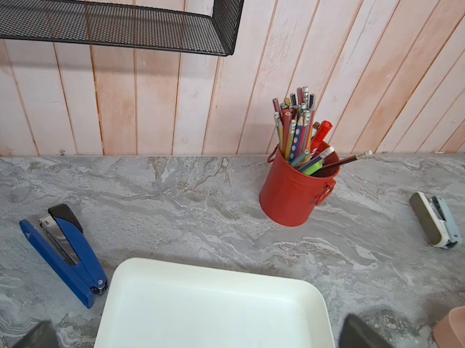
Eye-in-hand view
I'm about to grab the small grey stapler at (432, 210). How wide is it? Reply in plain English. The small grey stapler at (432, 210) has a width of 5.5 cm.
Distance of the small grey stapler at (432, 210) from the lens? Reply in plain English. The estimated depth of the small grey stapler at (432, 210) from the camera is 50.4 cm.
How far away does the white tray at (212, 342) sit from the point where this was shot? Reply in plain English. The estimated depth of the white tray at (212, 342) from the camera is 34.4 cm.
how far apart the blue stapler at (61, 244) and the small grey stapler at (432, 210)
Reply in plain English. The distance from the blue stapler at (61, 244) to the small grey stapler at (432, 210) is 60.7 cm.
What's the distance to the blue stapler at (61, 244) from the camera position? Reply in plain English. The camera is separated from the blue stapler at (61, 244) by 38.7 cm.
